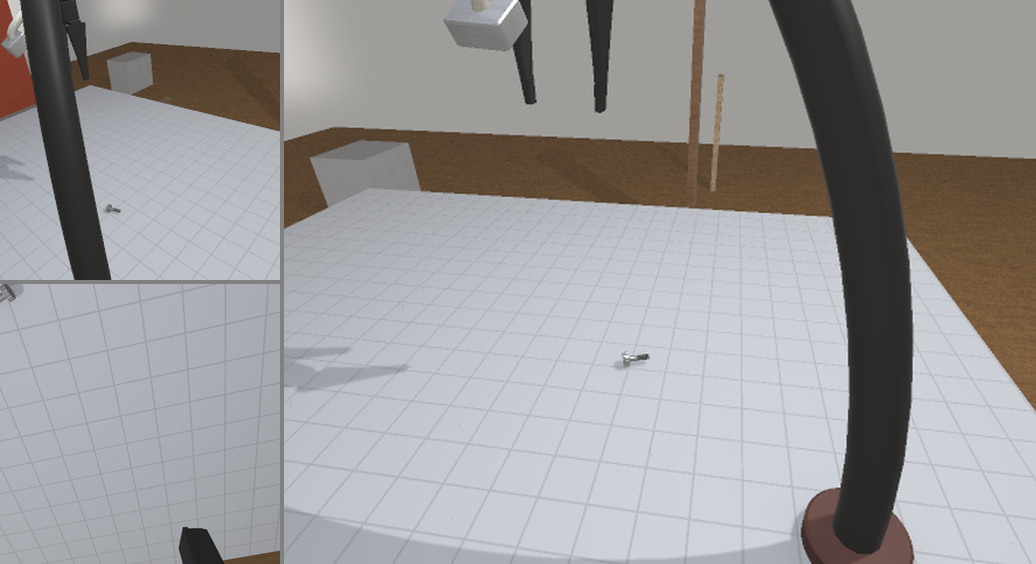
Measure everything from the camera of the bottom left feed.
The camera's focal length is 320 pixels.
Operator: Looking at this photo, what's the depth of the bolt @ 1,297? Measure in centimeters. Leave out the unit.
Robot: 33.3
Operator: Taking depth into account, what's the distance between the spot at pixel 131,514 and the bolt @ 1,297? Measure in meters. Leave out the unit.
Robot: 0.402
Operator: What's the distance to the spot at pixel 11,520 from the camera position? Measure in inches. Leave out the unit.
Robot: 21.0
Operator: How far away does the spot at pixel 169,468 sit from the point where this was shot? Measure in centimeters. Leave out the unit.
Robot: 52.1
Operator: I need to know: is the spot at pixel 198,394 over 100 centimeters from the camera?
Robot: No.
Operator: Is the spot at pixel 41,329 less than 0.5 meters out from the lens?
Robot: Yes.
